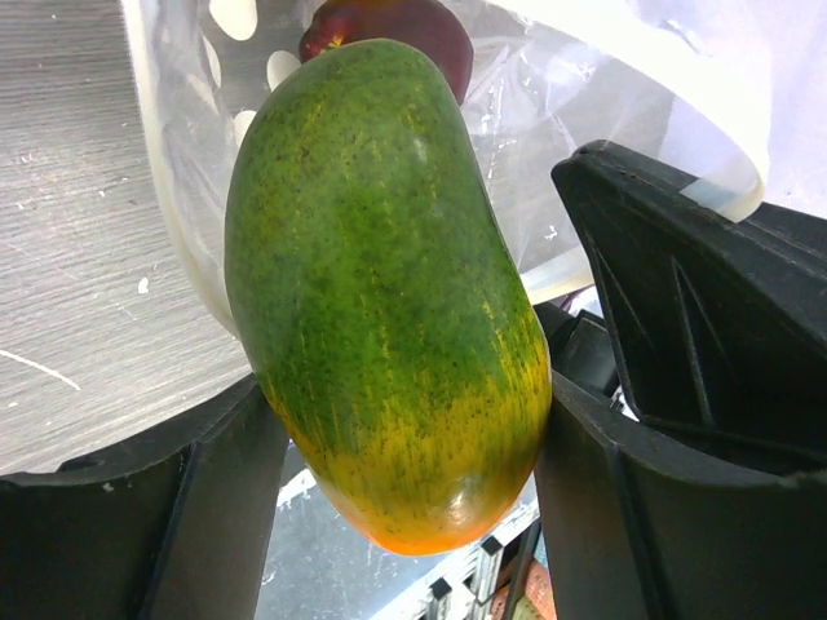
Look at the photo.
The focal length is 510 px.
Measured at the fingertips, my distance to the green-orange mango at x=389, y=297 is 59 millimeters.
